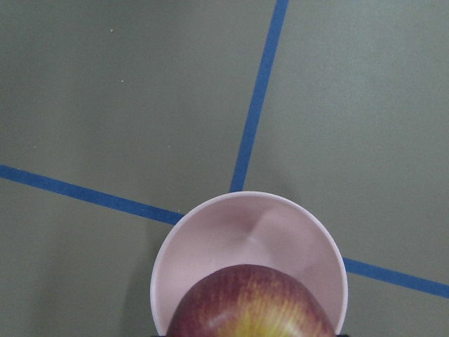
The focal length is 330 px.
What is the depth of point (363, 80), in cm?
26.2
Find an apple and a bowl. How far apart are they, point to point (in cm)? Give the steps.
Apple: at (252, 306), depth ≈ 13.9 cm
Bowl: at (210, 243), depth ≈ 23.6 cm
Offset in the image plane ≈ 2.3 cm
Depth offset = 23.6 − 13.9 = 9.7 cm
Straight-line distance = √(offset in the image plane² + depth offset²) = √(2.3² + 9.7²) = 10.0 cm
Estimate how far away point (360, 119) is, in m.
0.260
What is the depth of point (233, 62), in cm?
26.1
